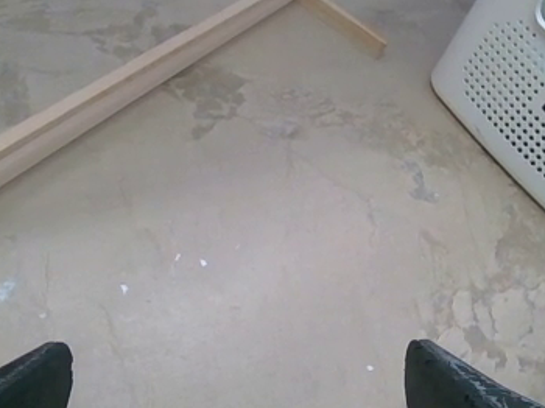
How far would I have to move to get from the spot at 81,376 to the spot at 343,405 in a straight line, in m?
0.201 m

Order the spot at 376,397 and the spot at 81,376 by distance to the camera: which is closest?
the spot at 81,376

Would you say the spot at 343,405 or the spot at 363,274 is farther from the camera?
the spot at 363,274

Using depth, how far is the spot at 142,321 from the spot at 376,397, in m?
0.198 m

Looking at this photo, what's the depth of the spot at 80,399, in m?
0.407 m

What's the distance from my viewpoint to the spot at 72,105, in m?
0.509 m

